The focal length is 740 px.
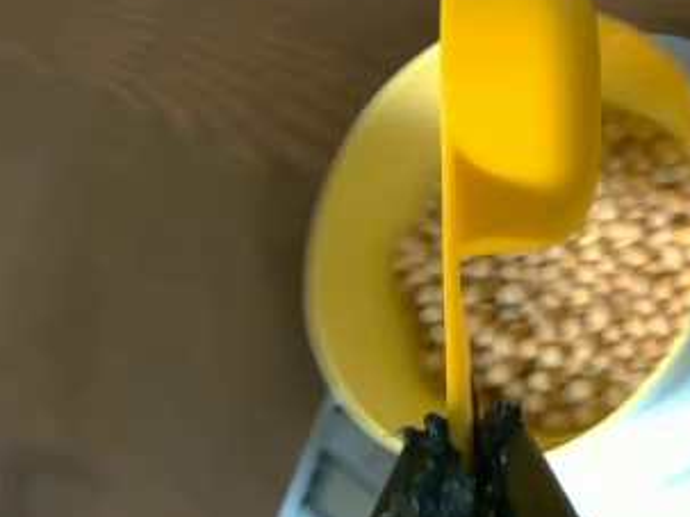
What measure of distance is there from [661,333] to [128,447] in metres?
0.297

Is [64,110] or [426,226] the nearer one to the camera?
[426,226]

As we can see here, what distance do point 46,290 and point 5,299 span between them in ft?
0.174

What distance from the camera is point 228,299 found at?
37.7 cm

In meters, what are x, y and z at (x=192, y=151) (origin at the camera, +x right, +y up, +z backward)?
(-0.085, 0.062, -0.438)

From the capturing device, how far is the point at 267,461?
12.93 inches

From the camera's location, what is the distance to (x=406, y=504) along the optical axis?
0.260 feet

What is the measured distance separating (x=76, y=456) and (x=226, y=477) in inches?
4.86

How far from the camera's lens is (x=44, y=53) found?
623 mm

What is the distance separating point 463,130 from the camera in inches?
4.33

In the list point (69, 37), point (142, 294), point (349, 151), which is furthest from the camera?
point (69, 37)

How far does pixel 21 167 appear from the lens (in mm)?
586

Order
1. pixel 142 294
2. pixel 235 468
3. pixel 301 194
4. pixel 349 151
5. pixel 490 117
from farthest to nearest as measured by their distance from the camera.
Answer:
pixel 142 294
pixel 301 194
pixel 235 468
pixel 349 151
pixel 490 117

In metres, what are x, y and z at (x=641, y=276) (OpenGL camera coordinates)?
(0.078, -0.005, -0.186)

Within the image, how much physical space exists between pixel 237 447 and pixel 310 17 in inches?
8.81

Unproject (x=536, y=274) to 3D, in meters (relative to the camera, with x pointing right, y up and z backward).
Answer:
(0.054, -0.004, -0.204)

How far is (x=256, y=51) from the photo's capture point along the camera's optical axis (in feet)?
1.395

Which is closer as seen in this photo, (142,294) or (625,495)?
(625,495)

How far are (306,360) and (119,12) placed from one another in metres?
0.351

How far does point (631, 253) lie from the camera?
0.189 metres

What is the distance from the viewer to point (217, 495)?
34.3 centimetres

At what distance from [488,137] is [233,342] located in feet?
0.893

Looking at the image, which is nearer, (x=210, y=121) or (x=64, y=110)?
(x=210, y=121)
